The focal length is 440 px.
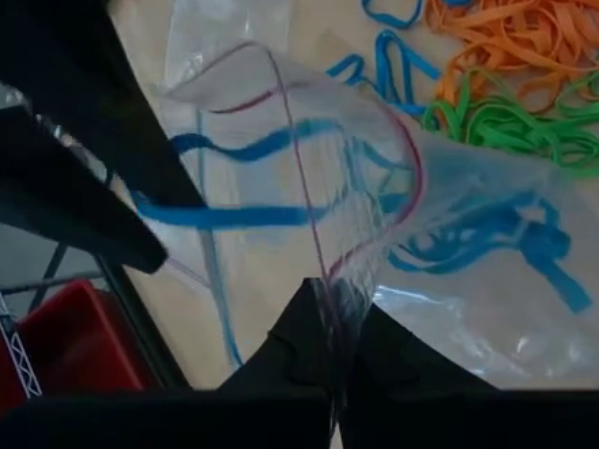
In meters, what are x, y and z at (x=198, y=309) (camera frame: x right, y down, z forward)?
(-0.112, 0.094, 0.485)

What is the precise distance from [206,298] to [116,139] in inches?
14.93

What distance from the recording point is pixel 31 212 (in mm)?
120

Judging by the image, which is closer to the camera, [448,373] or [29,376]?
[448,373]

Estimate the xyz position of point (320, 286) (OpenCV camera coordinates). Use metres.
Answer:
(0.005, 0.014, 0.101)

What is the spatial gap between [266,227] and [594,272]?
26.0 cm

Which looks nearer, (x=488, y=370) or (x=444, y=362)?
(x=444, y=362)

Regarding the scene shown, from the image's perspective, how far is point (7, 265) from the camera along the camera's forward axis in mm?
2607

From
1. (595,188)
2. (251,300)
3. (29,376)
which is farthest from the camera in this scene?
(29,376)

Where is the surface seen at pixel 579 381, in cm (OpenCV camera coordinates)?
(17.4, 9.8, 27.4)

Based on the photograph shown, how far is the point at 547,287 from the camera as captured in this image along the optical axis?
11.03 inches

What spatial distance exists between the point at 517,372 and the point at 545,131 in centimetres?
15.7

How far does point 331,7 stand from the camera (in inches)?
14.06

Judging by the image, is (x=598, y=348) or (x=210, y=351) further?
(x=210, y=351)

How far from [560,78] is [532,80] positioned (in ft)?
0.05

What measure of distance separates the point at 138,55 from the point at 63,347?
1282mm

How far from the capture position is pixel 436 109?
0.30 meters

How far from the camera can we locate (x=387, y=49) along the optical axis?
1.090ft

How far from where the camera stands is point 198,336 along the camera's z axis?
48.9cm

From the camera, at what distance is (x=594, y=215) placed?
10.33 inches

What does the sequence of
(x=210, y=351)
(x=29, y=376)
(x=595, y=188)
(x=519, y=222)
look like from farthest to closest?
(x=29, y=376) → (x=210, y=351) → (x=519, y=222) → (x=595, y=188)

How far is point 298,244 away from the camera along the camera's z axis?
0.40 meters

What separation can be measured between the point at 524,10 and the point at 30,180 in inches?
10.62
